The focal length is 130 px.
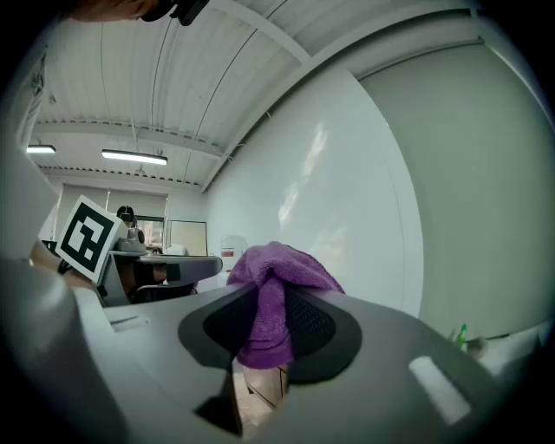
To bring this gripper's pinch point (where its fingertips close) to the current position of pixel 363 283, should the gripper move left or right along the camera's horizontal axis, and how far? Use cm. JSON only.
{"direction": "right", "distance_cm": 52.3}

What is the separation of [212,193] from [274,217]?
2.696 metres

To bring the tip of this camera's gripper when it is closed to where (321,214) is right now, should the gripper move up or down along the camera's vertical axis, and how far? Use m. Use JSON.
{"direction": "up", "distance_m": 0.094}

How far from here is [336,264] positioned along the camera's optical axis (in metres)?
0.801

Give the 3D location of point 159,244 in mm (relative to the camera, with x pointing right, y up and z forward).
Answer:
(-3454, -700, 3036)

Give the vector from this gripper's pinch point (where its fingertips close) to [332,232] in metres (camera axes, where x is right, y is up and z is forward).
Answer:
(0.380, -0.032, 0.736)

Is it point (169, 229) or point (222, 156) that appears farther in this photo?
point (169, 229)

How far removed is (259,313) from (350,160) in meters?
0.968

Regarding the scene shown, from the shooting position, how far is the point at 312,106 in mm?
1016

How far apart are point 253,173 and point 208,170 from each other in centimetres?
214.3

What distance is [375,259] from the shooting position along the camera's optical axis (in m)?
0.628

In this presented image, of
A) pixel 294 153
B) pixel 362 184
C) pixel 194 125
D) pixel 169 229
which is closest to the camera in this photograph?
pixel 362 184

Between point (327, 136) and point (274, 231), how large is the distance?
3.160 ft

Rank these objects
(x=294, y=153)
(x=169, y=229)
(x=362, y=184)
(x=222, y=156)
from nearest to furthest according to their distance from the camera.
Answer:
1. (x=362, y=184)
2. (x=294, y=153)
3. (x=222, y=156)
4. (x=169, y=229)

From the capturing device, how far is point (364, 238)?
2.251ft

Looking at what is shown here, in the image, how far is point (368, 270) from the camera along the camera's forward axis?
645 mm

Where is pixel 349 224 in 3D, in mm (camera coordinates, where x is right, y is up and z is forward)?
(451, -25, 763)

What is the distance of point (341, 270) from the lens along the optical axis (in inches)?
30.31

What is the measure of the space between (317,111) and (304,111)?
18.0cm

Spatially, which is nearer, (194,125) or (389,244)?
(389,244)

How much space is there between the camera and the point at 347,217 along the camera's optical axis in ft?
2.541

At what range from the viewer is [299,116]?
44.79 inches

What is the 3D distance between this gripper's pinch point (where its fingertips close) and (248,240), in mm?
1610

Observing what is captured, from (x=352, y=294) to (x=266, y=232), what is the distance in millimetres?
965

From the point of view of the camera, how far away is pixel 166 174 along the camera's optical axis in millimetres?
2954

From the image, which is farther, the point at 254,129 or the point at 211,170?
the point at 211,170

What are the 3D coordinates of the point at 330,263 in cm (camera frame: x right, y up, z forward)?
(36.3, -29.2, 82.8)
